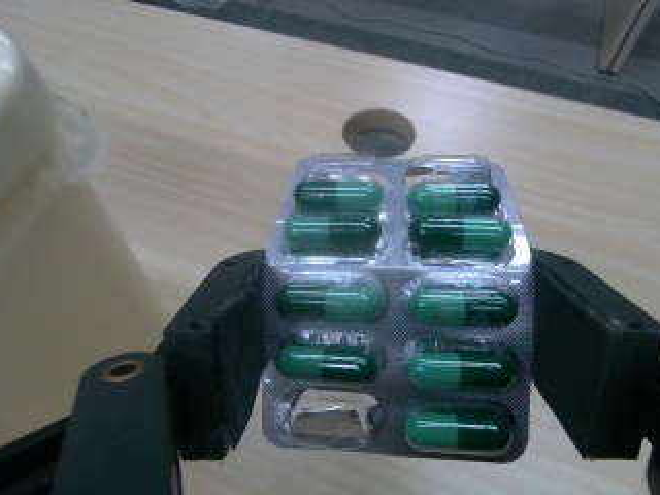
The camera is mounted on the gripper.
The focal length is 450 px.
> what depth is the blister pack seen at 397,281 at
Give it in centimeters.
roughly 8.8 centimeters
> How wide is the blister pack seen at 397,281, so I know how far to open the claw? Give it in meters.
roughly 0.053 meters
